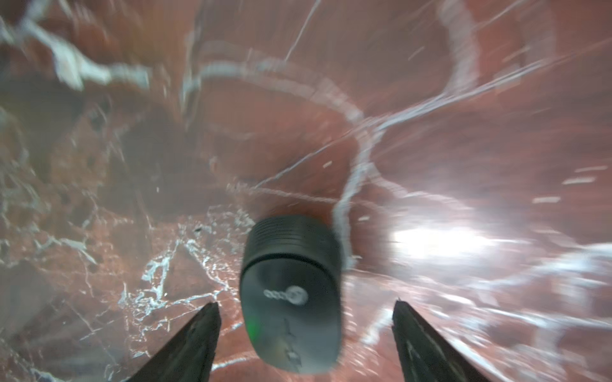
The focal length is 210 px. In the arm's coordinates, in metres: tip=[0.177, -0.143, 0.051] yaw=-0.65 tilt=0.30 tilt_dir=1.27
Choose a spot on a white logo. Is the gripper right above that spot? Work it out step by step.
White logo: pixel (296, 295)
Going straight down, the gripper lands at: (308, 293)
Error right in the image ≈ -0.005 m
Error up in the image ≈ -0.001 m
Image right, in the arm's axes = (cos(yaw), sin(yaw)) = (cos(-0.65), sin(-0.65)) = (0.796, -0.605)
Image up, in the arm's axes = (-sin(yaw), cos(yaw)) = (0.605, 0.796)
Move = error right × image right + error up × image up = -0.005 × (0.796, -0.605) + (-0.001) × (0.605, 0.796) = (-0.005, 0.002) m
New position = tip + move = (0.177, -0.143) + (-0.005, 0.002) = (0.172, -0.141) m
Length of the move = √((-0.005)² + 0.002²) = 0.005 m
Lined up (within 0.02 m)? 0.005 < 0.02, so yes
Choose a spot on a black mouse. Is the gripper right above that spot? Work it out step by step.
Black mouse: pixel (292, 261)
Going straight down, the gripper lands at: (308, 293)
Error right in the image ≈ -0.008 m
Error up in the image ≈ 0.015 m
Image right, in the arm's axes = (cos(yaw), sin(yaw)) = (cos(-0.65), sin(-0.65)) = (0.796, -0.605)
Image up, in the arm's axes = (-sin(yaw), cos(yaw)) = (0.605, 0.796)
Move = error right × image right + error up × image up = -0.008 × (0.796, -0.605) + 0.015 × (0.605, 0.796) = (0.003, 0.017) m
New position = tip + move = (0.177, -0.143) + (0.003, 0.017) = (0.180, -0.126) m
Length of the move = √(0.003² + 0.017²) = 0.017 m
Lined up (within 0.02 m)? 0.017 < 0.02, so yes
